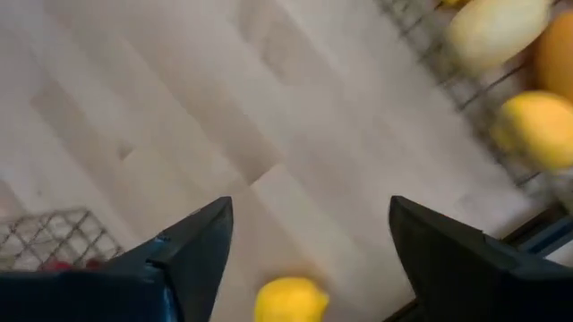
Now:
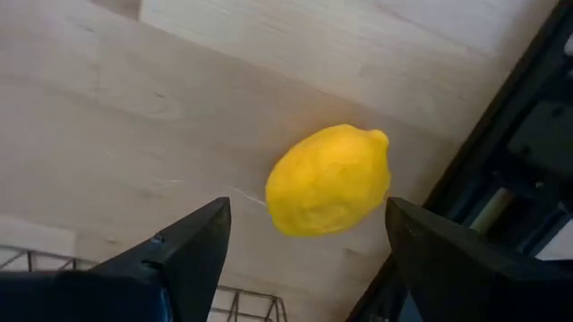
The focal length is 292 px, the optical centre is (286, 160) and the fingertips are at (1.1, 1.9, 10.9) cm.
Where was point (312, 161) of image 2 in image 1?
[282, 300]
